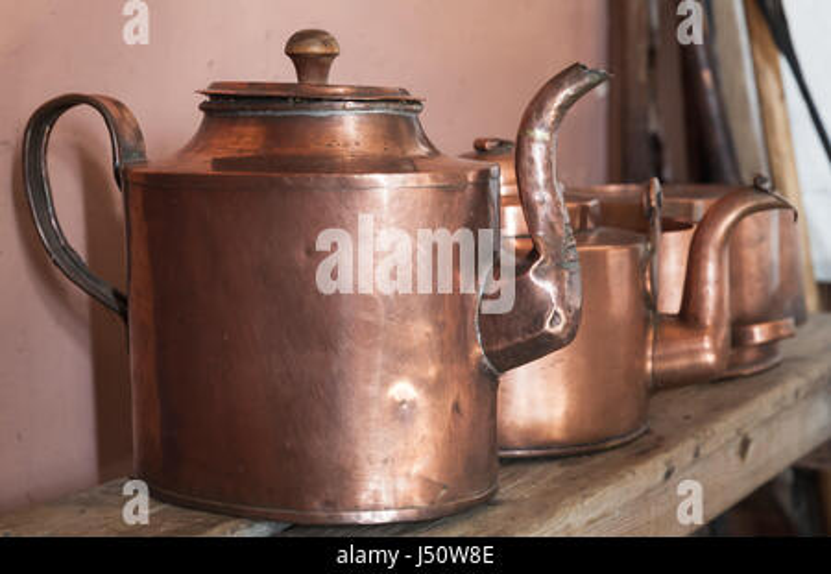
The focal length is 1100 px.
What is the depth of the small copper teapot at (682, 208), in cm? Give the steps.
Opposite edges: (633, 183), (761, 371)
True size ≈ 25.7 cm
Apparent size = √((761 - 633)² + (371 - 183)²) = 227 px
Distance = focal length × true size / apparent size = 1100 × 25.7 / 227 = 124.5 cm
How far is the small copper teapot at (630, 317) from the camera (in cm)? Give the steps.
Opposite edges: (502, 219), (795, 219)
True size ≈ 25.7 cm
Apparent size = 795 - 502 = 293 px
Distance = focal length × true size / apparent size = 1100 × 25.7 / 293 = 96.5 cm
